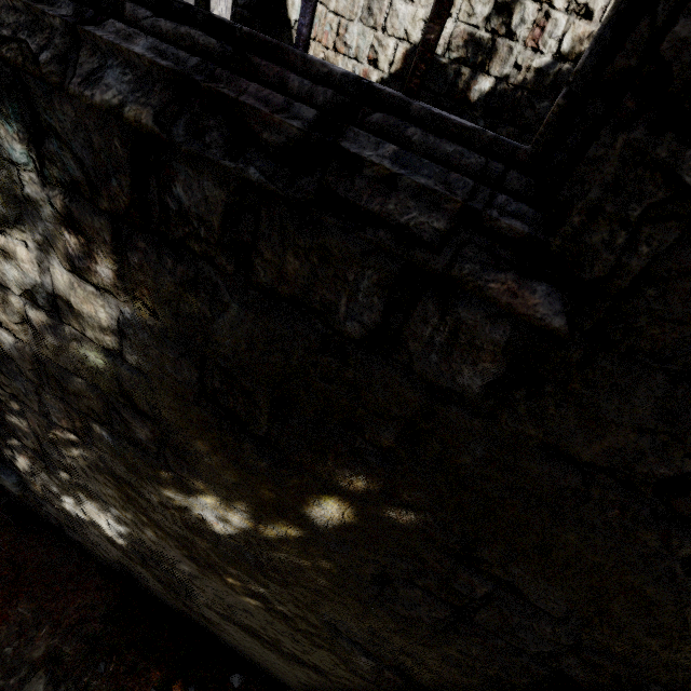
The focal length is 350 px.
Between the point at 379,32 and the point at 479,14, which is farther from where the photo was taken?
the point at 379,32

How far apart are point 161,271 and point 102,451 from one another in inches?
78.2

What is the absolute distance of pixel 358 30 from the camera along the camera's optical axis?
525 cm

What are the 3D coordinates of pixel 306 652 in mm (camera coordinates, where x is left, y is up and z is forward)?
(357, -2785, 3133)

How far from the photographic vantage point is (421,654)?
88.7 inches

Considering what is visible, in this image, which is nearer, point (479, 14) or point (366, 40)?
point (479, 14)

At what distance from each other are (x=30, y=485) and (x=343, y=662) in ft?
12.8

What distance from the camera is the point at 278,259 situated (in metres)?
1.18

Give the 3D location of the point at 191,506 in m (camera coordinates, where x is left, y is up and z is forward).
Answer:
(1.10, -1.16, 2.48)

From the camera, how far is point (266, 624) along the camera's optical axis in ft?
10.4

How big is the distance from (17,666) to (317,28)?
8885 millimetres

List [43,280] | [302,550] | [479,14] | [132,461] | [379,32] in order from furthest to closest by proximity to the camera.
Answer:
1. [379,32]
2. [479,14]
3. [132,461]
4. [302,550]
5. [43,280]

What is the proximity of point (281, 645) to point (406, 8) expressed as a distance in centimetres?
798

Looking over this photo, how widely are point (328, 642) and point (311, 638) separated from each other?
19 centimetres

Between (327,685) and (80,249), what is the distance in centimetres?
429

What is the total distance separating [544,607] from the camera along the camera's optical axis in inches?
61.3

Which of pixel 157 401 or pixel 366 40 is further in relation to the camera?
pixel 366 40

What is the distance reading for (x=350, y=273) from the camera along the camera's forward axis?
1.10 metres

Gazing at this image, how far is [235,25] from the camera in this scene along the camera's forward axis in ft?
3.36

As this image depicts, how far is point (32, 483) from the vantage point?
12.7ft

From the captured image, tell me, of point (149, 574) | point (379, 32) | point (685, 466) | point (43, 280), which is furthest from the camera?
point (379, 32)

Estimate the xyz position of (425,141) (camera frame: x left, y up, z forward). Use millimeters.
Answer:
(-218, 552, 938)

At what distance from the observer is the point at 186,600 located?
3828mm
